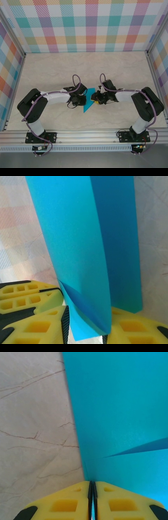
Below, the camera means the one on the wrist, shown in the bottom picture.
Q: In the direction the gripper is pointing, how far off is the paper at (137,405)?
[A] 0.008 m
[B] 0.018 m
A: B
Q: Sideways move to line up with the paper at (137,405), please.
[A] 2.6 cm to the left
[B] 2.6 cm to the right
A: B
